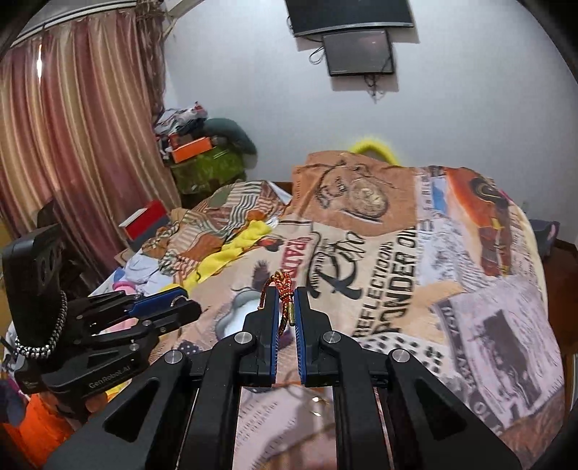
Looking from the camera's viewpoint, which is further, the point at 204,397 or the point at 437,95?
the point at 437,95

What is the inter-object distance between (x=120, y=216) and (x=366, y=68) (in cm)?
197.0

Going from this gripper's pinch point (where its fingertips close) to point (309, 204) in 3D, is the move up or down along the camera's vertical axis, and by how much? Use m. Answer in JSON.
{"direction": "up", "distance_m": 0.133}

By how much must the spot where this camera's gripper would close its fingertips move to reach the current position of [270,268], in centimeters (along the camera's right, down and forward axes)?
(-2.2, 1.5, 26.6)

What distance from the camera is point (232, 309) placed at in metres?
0.315

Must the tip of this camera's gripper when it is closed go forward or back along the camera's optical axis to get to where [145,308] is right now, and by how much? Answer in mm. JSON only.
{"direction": "forward", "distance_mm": 33}

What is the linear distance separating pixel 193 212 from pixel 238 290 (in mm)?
796

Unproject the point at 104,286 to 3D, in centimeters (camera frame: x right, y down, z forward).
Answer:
(-80.4, 21.4, 76.0)

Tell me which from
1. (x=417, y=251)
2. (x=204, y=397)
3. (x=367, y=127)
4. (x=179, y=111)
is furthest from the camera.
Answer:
(x=179, y=111)

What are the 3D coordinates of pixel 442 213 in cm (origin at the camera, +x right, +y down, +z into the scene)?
(46.9, -7.6, 52.8)

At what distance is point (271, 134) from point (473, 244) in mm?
1536

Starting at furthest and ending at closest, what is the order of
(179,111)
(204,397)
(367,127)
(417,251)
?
(179,111) → (367,127) → (417,251) → (204,397)

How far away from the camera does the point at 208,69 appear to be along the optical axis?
55.21 inches

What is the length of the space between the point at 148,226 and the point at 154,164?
0.773m

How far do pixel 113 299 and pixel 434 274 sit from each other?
1.392ft

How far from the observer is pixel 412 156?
1.172 m

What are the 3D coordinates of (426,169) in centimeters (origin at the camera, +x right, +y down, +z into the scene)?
(54.7, -26.6, 68.6)

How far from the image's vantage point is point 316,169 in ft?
2.134

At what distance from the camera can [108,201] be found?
1313 millimetres

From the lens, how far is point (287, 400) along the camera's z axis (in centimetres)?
18.6

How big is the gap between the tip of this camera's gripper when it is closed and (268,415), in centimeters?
14.5

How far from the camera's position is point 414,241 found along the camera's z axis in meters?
0.381

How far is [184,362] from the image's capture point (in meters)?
0.063

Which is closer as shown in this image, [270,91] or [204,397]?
[204,397]

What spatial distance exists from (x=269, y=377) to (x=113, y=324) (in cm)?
17.0

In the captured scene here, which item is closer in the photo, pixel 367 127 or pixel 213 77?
pixel 367 127

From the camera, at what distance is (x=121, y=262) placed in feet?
3.418
